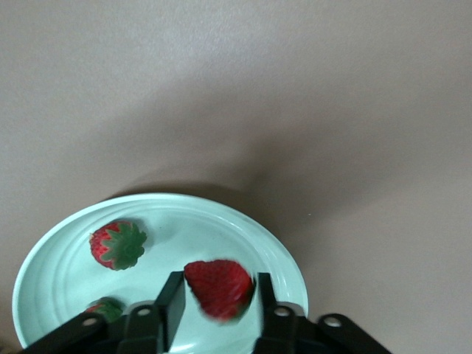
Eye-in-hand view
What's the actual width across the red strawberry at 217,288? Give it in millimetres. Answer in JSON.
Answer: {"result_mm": 28}
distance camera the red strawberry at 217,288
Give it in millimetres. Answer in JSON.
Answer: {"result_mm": 138}
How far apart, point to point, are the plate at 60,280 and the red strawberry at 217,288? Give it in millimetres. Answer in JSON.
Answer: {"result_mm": 131}
